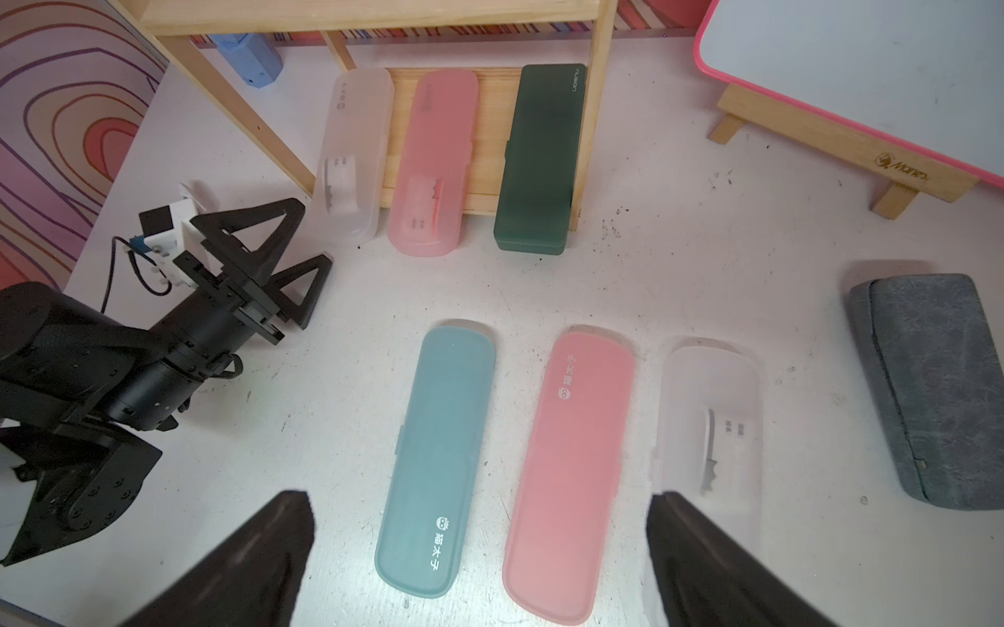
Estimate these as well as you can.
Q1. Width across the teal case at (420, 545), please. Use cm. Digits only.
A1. 7.4

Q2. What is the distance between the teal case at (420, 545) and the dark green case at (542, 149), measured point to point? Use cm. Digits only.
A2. 36.1

